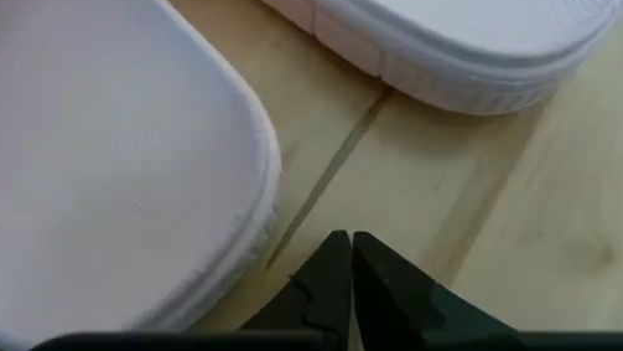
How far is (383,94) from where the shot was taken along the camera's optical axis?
12.7cm

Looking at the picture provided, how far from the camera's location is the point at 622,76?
13.9 cm

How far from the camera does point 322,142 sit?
4.70 inches

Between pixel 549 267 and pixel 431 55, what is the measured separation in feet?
0.234

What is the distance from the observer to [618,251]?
120mm

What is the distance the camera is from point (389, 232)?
11.6cm

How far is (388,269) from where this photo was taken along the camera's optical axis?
79 mm

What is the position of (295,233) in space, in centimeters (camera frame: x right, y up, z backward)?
(-0.4, -1.6, -11.2)

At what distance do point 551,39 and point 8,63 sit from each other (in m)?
0.140

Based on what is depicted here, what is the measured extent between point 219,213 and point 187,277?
15mm

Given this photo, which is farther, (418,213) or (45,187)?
(418,213)

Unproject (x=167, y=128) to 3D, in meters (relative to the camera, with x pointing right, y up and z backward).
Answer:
(-0.033, 0.011, -0.092)

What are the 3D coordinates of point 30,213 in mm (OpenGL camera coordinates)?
(-60, -8, -85)

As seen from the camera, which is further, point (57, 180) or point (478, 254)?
point (478, 254)

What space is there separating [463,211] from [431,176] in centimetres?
1.4

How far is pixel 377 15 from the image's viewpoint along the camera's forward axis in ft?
0.338

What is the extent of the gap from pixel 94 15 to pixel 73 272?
0.065 m

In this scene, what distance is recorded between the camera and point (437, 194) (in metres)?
0.120

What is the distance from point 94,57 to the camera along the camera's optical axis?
0.099 m

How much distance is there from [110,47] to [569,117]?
0.140 meters

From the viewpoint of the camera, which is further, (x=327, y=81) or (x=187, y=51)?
(x=327, y=81)
